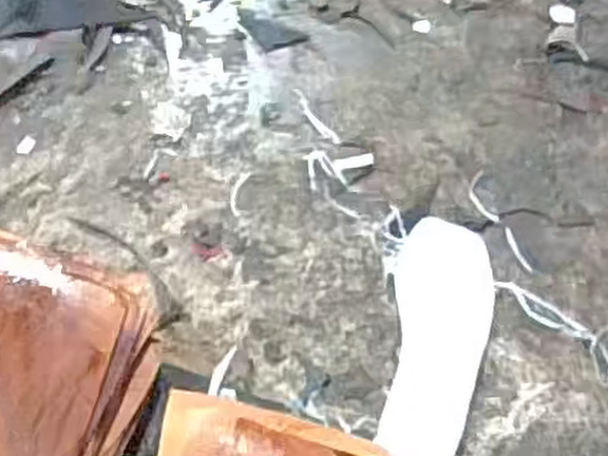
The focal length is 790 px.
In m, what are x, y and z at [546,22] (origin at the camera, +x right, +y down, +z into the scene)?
(0.271, -0.240, 0.979)

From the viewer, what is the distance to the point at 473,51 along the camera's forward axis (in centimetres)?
93.6

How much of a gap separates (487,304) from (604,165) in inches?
9.04

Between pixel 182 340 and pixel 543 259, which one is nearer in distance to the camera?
pixel 182 340

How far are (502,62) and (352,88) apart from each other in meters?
0.183

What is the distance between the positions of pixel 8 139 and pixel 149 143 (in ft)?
0.461

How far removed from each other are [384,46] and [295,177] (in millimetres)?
221

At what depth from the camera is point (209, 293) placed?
2.328 ft

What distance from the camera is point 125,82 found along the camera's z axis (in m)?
0.814

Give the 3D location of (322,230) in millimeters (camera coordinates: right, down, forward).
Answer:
(14, 1, 760)

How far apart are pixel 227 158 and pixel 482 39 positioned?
35.2cm

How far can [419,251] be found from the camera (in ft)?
2.513

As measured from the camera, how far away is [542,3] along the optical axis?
0.996m

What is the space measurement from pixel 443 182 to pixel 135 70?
1.094 ft

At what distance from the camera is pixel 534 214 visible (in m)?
0.818

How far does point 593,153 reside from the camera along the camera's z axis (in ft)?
2.901

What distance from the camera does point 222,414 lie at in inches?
23.15

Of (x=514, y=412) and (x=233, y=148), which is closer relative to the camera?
(x=514, y=412)

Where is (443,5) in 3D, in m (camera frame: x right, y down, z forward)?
(0.158, -0.261, 0.964)

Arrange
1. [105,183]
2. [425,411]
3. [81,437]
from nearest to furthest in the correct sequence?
[81,437]
[425,411]
[105,183]

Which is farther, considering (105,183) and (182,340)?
(105,183)

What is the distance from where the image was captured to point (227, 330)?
2.272 feet

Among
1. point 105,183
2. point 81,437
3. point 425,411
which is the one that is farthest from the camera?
point 105,183
